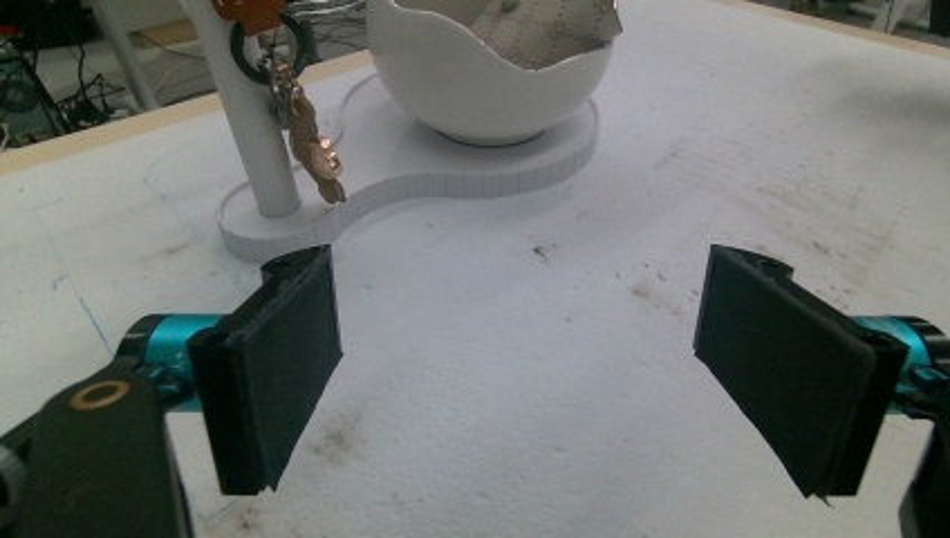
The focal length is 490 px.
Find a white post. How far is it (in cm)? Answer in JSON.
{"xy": [245, 95], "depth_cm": 19.7}
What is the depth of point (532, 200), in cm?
27.2
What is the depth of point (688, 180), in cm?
29.1
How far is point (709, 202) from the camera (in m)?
0.275
